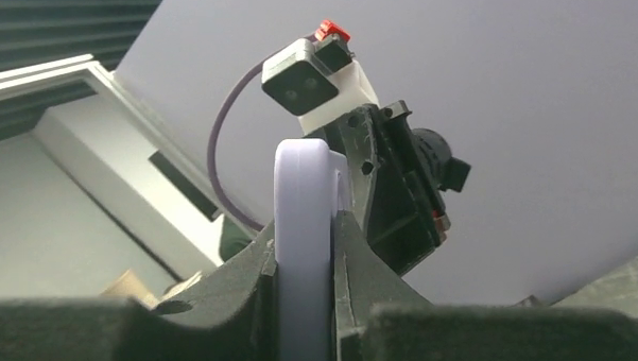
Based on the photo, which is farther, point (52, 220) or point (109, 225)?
point (109, 225)

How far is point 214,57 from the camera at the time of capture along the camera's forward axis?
2.754ft

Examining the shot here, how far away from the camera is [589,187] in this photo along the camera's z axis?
73.1 centimetres

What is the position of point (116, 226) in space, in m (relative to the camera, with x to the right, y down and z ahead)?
(-1.481, 0.334, 3.420)

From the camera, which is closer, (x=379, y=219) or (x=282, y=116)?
(x=379, y=219)

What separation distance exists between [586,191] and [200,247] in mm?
2922

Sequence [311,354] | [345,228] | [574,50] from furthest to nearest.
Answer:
[574,50], [345,228], [311,354]

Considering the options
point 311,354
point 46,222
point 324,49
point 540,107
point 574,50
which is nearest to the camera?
point 311,354

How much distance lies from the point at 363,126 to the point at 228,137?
0.641 m

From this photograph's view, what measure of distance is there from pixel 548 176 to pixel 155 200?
3.037 meters

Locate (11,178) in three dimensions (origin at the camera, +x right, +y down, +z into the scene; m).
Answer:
(-2.072, -0.013, 3.142)

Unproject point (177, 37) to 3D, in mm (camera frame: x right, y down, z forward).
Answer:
(-261, -265, 848)

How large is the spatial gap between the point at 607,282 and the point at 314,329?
0.797m

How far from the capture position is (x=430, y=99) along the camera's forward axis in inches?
29.69

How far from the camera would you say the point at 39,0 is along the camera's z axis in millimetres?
2556

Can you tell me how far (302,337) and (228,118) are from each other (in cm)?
81.1

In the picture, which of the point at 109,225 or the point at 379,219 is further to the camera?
the point at 109,225

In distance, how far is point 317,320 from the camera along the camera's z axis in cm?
9.4

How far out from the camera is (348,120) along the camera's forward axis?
29.4 cm

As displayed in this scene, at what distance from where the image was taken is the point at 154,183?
343.6cm

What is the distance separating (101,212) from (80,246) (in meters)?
0.336

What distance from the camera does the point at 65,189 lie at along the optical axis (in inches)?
131.72

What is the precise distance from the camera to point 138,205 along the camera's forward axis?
3.354 meters
